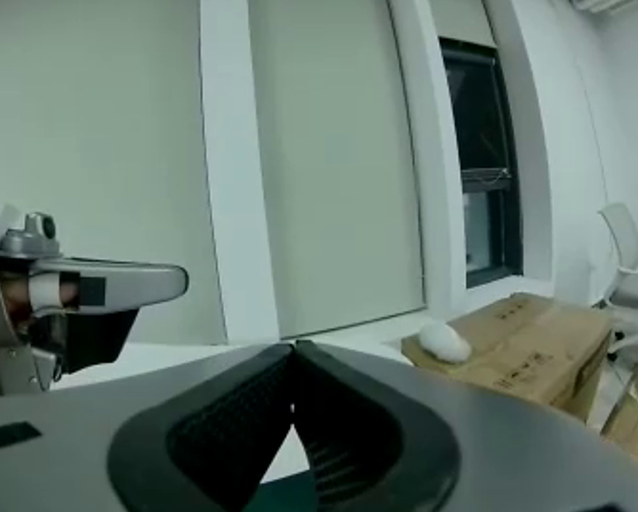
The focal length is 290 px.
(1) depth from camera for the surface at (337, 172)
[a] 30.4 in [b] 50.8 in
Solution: b
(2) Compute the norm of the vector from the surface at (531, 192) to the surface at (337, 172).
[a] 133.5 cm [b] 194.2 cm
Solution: a
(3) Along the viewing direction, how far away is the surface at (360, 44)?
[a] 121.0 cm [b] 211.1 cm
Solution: a
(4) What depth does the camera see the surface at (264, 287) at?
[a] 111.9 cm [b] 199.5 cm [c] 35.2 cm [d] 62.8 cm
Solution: a
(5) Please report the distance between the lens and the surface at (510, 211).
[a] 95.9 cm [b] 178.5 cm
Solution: b
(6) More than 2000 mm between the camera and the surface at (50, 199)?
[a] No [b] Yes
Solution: a
